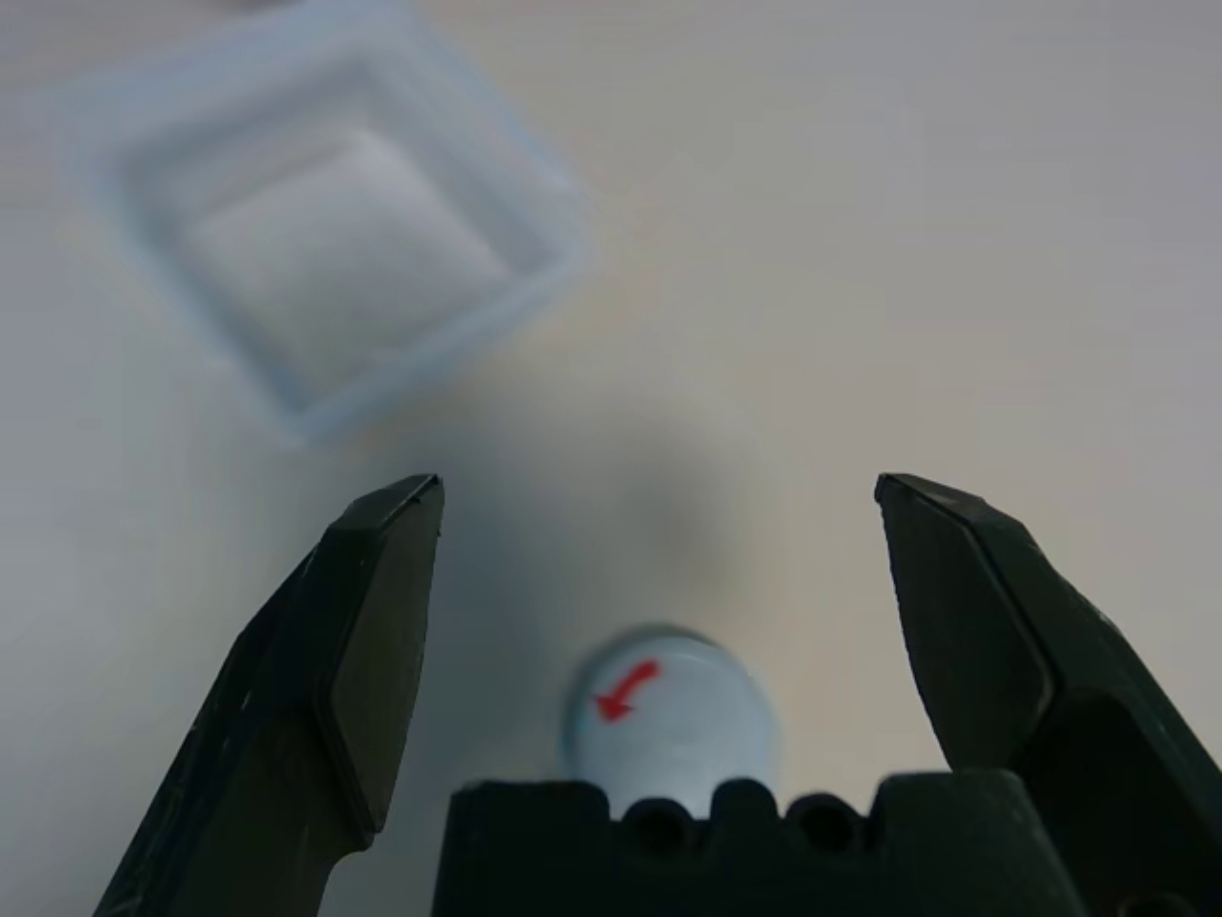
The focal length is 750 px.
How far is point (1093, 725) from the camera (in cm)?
7.4
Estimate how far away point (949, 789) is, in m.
0.061
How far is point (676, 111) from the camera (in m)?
0.285
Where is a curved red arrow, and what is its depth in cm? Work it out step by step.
Location: (613, 705)
Endpoints: (600, 714), (658, 667)
Size in pixels = √((658 − 600)² + (714 − 667)²) = 75 px
Physical size ≈ 1.9 cm
Depth = focal length × physical size / size in pixels = 750 × 1.9 / 75 = 19.0 cm
